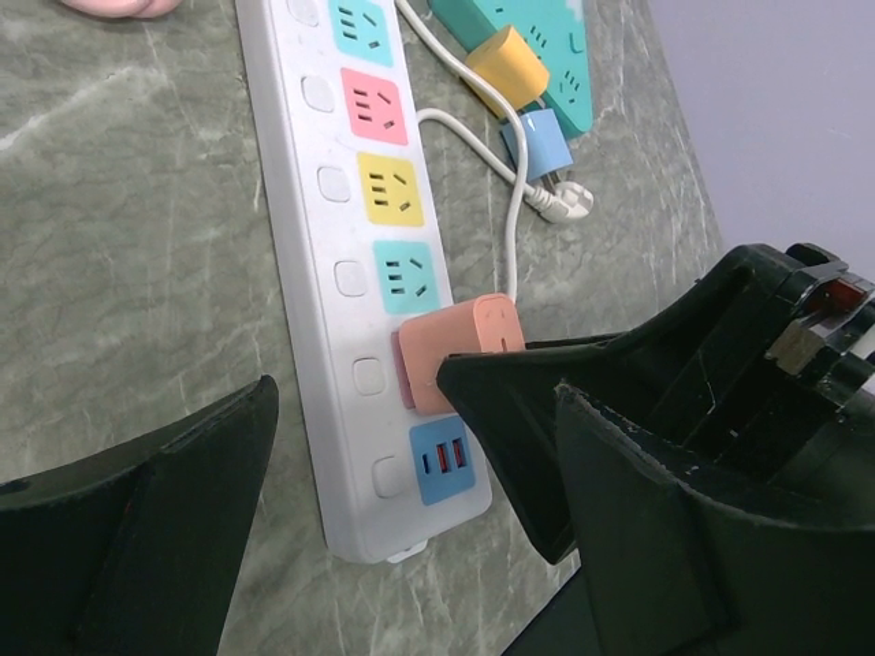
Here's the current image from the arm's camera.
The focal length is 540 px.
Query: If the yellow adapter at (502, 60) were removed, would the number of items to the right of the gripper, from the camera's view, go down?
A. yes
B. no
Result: A
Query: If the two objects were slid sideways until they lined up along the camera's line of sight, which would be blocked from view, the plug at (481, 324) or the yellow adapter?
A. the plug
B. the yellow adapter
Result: B
